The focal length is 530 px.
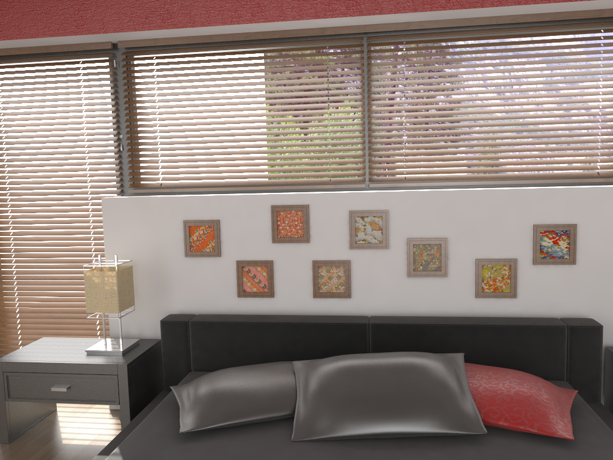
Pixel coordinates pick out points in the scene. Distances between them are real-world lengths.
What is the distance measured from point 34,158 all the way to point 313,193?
1.80 m

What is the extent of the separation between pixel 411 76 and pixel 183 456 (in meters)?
2.17

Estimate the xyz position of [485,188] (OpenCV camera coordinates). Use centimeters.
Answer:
(95, -22, 281)

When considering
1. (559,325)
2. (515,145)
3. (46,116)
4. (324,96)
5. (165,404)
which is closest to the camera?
(165,404)

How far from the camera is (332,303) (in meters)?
2.80

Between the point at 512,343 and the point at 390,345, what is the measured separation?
57cm

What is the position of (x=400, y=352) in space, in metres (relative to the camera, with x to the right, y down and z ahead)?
(0.39, 0.51, 2.21)

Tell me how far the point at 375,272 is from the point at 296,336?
0.53 m

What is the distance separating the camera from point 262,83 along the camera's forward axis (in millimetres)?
3013

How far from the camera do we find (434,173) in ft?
9.59

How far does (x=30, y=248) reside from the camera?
3.33 meters

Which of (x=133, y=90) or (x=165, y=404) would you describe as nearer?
(x=165, y=404)

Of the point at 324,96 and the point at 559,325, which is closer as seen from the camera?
the point at 559,325

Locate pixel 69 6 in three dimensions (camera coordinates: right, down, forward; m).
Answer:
(-1.31, -1.24, 2.94)

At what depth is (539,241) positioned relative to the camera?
262 centimetres

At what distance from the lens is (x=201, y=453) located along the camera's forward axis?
6.23ft

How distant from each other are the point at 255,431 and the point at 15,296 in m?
2.12

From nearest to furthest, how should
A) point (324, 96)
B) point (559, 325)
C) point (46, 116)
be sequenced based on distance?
point (559, 325) → point (324, 96) → point (46, 116)

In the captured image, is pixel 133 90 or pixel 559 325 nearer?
pixel 559 325

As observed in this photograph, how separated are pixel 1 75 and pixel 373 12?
91.1 inches

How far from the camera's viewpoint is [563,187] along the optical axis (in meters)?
2.66

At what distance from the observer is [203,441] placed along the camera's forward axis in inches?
78.2

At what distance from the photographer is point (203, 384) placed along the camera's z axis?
7.23ft
